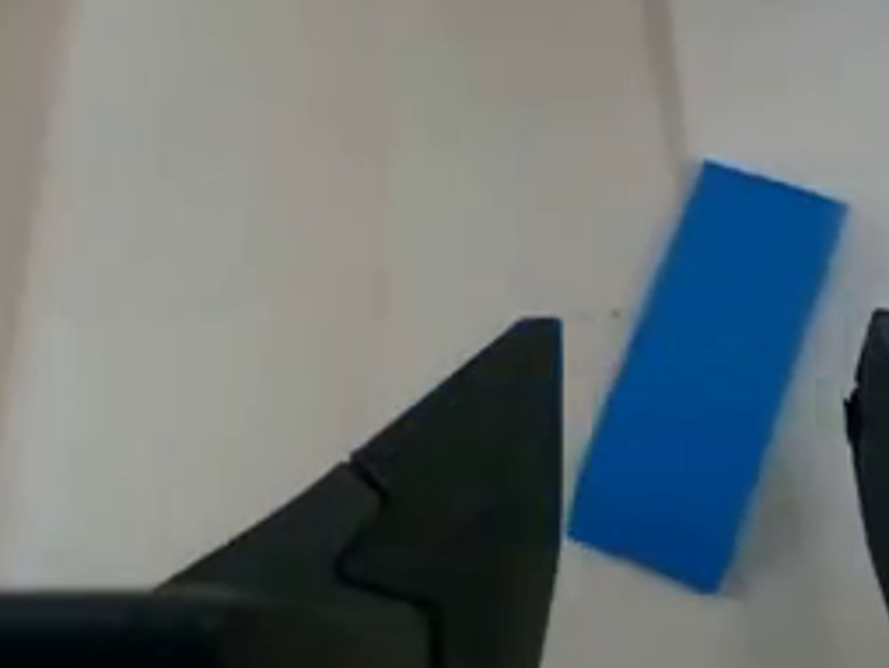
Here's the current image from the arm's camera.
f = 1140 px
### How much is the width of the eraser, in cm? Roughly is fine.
2 cm

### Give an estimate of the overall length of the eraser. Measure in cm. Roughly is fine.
5 cm

